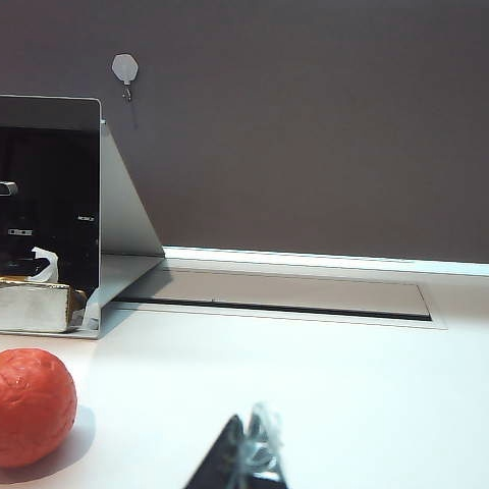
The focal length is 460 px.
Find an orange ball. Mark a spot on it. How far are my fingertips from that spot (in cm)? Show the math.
Where the fingertips would meet: pixel (247, 423), depth: about 9.6 cm
Orange ball: pixel (18, 399), depth: about 28.5 cm
Forward = object depth - fingertip depth = 28.5 - 9.6 = 18.9 cm
Right of the fingertips: about -15.8 cm
Down from the fingertips: about 5.9 cm
Distance = sqrt(forward^2 + right^2 + down^2) = sqrt(18.9^2 + (-15.8)^2 + 5.9^2) = 25.3 cm
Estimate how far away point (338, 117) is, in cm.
56.9
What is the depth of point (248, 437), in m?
0.338
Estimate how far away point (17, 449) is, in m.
0.287
